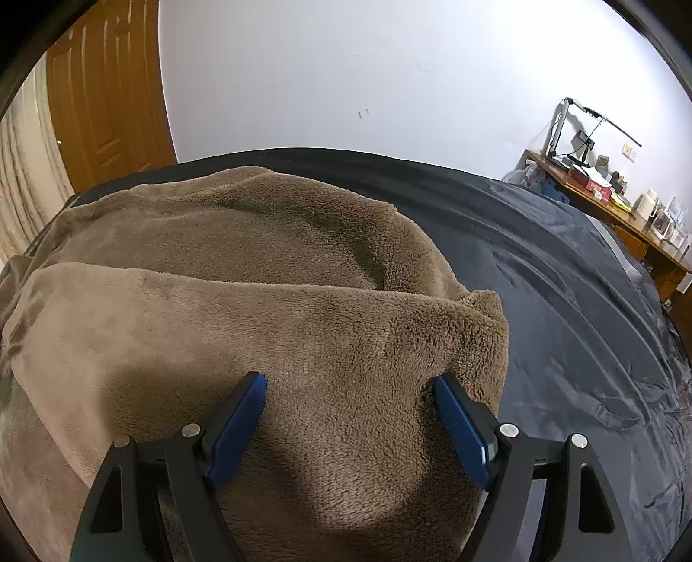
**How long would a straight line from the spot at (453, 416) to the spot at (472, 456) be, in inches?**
0.8 in

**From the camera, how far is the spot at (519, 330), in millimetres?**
181 mm

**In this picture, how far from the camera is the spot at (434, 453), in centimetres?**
9.5 cm

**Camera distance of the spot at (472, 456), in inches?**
2.7 in

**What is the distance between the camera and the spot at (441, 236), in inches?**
9.7 in

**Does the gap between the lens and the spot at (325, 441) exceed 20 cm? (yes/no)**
no

